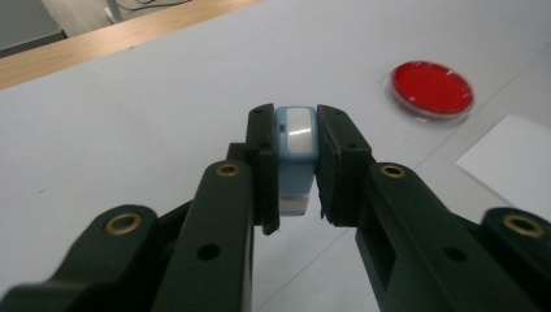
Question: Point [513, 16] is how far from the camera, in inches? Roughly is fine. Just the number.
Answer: 16

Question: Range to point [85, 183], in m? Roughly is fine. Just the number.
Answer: 0.20

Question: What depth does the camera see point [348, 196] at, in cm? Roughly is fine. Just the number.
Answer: 9

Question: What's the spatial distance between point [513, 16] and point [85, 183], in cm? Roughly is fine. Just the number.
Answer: 56

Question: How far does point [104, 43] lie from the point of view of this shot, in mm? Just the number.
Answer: 335

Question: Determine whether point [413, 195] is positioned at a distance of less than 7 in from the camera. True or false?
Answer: true

